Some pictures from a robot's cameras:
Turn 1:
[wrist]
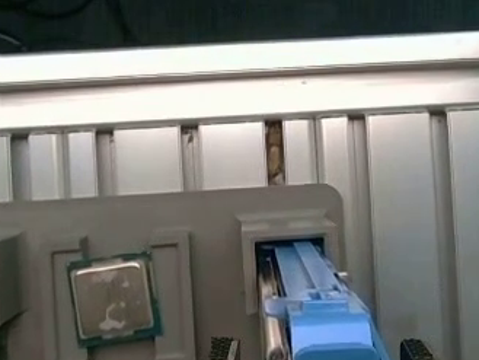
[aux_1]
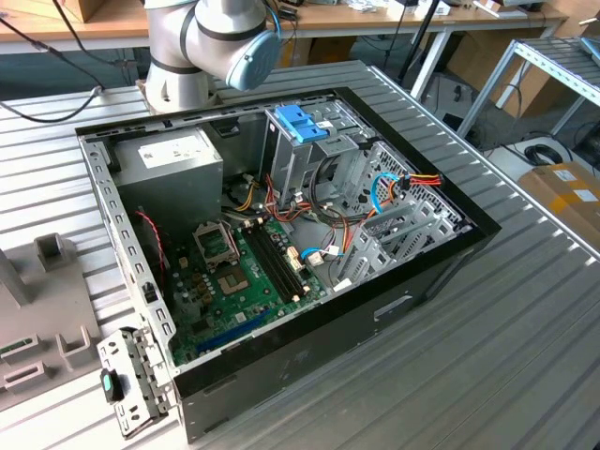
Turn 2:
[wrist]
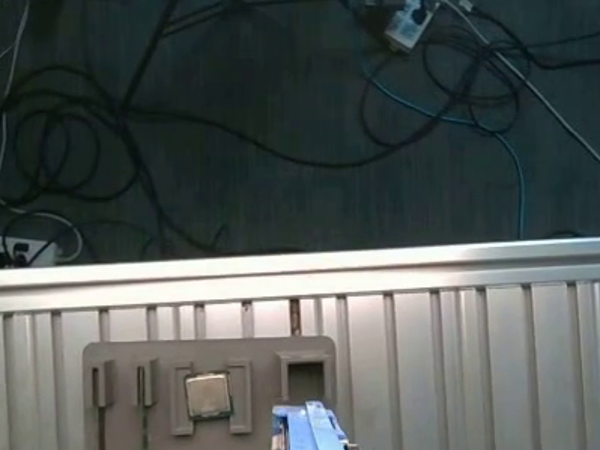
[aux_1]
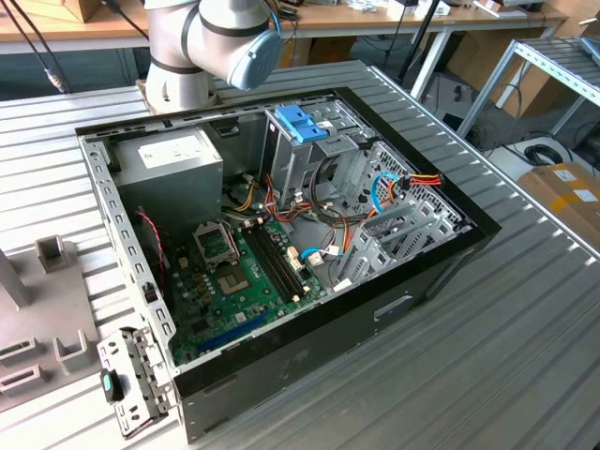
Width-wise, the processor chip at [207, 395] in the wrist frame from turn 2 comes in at 0.03 meters.
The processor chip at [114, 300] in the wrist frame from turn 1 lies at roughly 0.25 meters from the camera.
